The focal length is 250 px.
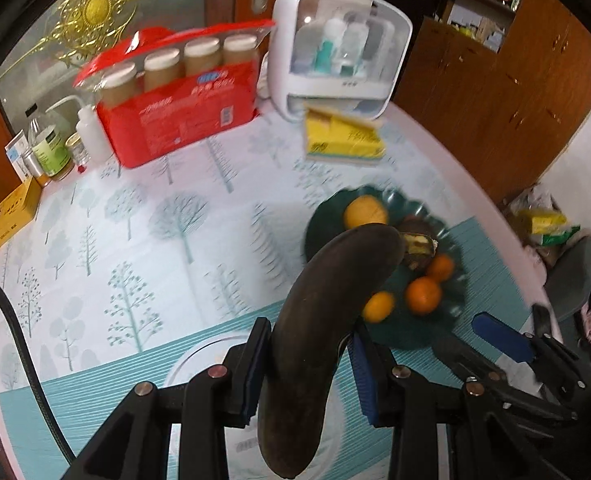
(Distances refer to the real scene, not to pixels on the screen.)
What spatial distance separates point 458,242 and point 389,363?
0.372m

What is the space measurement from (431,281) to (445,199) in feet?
0.729

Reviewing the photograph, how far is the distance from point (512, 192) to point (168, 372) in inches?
75.66

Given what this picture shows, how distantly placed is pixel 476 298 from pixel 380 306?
193 millimetres

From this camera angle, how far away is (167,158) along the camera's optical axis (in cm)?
39.6

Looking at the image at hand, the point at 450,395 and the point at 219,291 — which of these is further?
the point at 219,291

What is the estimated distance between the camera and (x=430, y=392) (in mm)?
61

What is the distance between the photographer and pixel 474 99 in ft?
3.972

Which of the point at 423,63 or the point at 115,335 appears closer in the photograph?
the point at 115,335

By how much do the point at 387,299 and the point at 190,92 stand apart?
0.409 meters

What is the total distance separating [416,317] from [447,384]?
103 mm

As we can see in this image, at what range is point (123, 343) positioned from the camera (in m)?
0.230

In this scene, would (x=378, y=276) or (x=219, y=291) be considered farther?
(x=219, y=291)

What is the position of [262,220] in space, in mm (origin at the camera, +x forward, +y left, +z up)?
(341, 45, 27)

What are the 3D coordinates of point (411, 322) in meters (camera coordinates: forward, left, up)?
(0.274, -0.143, -0.099)

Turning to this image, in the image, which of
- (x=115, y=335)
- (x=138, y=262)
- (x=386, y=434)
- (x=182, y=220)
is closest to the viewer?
(x=386, y=434)

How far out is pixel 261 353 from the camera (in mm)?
93

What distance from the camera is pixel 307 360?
3.62 inches

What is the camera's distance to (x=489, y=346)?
267 mm

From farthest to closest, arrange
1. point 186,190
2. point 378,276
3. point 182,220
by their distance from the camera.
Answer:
point 186,190
point 182,220
point 378,276

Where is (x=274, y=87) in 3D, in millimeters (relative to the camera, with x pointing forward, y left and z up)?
(438, 44, 306)

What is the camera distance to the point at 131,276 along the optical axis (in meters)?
0.277

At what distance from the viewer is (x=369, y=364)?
80 mm
